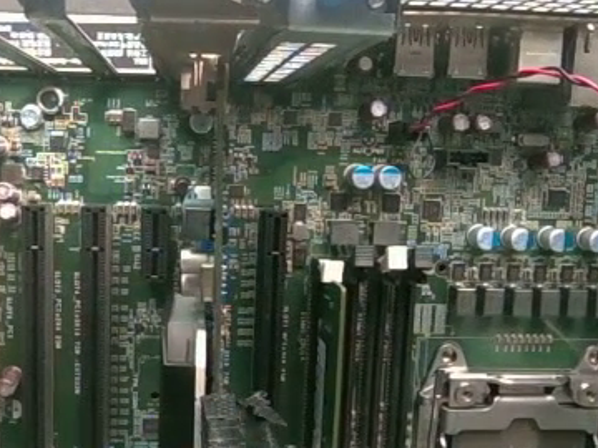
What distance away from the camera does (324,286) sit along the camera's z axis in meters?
0.223

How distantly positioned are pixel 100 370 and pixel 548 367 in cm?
16.5

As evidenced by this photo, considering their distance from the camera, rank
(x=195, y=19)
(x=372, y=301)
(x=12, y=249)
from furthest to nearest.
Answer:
(x=372, y=301) → (x=12, y=249) → (x=195, y=19)

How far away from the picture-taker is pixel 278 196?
0.764 feet

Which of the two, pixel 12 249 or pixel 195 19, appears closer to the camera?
pixel 195 19

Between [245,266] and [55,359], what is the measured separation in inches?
2.98

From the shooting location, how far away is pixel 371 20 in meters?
0.121

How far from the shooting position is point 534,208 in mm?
249

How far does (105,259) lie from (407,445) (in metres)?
0.130

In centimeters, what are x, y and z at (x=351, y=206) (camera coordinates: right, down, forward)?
(1.8, -0.6, 23.8)

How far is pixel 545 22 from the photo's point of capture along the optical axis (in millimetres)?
209

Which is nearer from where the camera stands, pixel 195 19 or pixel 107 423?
pixel 195 19

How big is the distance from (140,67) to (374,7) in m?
0.108

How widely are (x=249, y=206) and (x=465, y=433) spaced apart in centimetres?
11.7

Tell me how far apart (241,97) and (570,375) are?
159mm

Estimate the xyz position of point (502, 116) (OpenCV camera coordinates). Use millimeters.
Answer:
(71, -38, 241)

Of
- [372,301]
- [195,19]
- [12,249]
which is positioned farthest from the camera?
[372,301]

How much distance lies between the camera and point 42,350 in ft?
0.730

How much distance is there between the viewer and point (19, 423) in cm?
22.5

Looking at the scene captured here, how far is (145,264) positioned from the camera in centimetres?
22.4

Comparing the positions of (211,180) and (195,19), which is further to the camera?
(211,180)

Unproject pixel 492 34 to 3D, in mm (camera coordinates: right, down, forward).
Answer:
(63, -63, 224)

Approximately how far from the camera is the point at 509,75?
21.7cm
